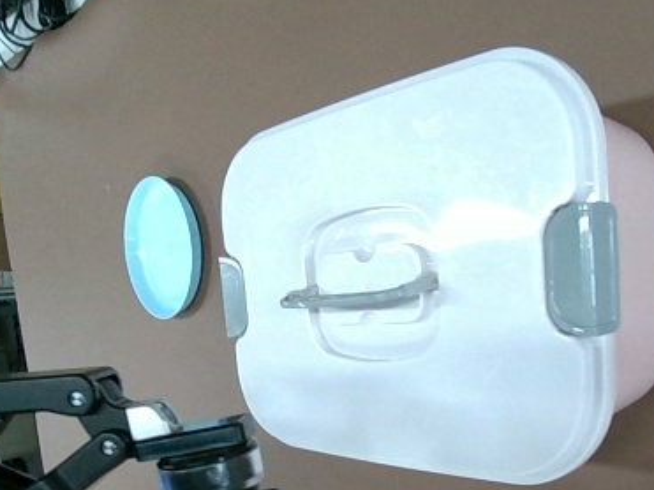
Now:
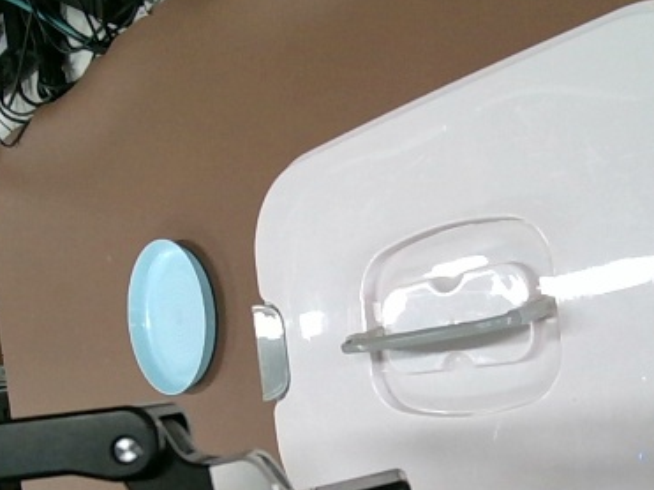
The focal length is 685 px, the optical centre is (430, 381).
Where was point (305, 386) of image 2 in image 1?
[260, 328]
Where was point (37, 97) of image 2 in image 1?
[38, 24]
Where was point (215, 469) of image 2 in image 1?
[129, 411]
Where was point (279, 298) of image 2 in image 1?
[240, 253]
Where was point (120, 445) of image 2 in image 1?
[73, 395]
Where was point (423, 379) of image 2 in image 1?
[346, 330]
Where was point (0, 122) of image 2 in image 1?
[4, 44]
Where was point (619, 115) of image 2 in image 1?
[484, 138]
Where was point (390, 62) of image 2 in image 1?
[352, 34]
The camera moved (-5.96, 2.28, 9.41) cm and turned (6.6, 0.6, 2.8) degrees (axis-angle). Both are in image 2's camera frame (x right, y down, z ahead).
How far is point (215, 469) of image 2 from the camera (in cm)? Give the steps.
Match in image 1: (129, 411)
Lens distortion: small
Corrected for the turn = (129, 411) rotated by (-6.6, -0.6, -2.8) degrees = (120, 506)
Shift in x = 120 - 215 = -95 px
Pixels from centre = 120 - 430 = -310 px
Depth = (focal length * move right - pixels from centre * move ahead) / shift = (685 * (-5.96) - (-310) * 9.41) / (-95) = (-4082.6 - (-2917.1)) / (-95) = -1165.5 / (-95) = 12.3 cm
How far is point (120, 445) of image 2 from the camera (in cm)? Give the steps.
Match in image 1: (73, 395)
Lens distortion: small
Corrected for the turn = (73, 395) rotated by (-6.6, -0.6, -2.8) degrees = (63, 493)
Shift in x = 63 - 120 = -57 px
Pixels from centre = 63 - 430 = -367 px
Depth = (focal length * move right - pixels from centre * move ahead) / shift = (685 * (-5.96) - (-367) * 9.41) / (-57) = (-4082.6 - (-3453.47)) / (-57) = -629.13 / (-57) = 11.0 cm
